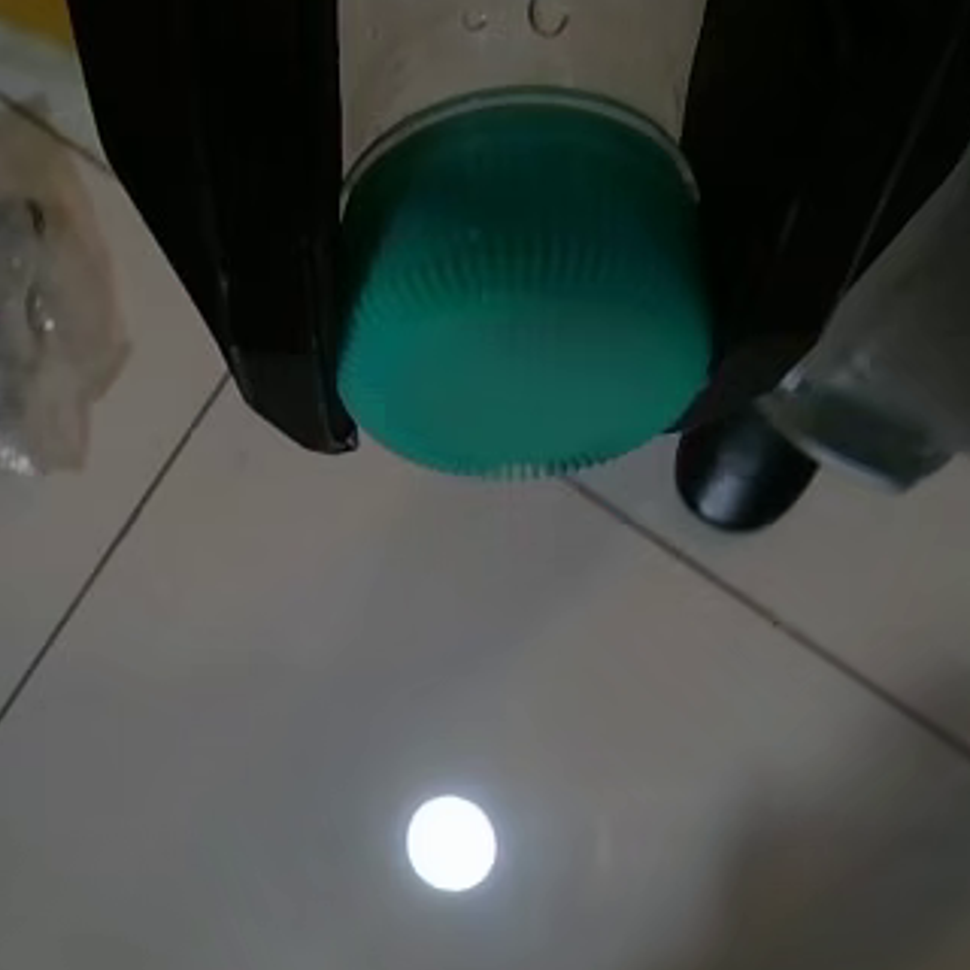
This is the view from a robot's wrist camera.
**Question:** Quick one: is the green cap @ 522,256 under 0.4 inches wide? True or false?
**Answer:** false

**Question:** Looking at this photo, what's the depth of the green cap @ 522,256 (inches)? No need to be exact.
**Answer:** about 3 inches

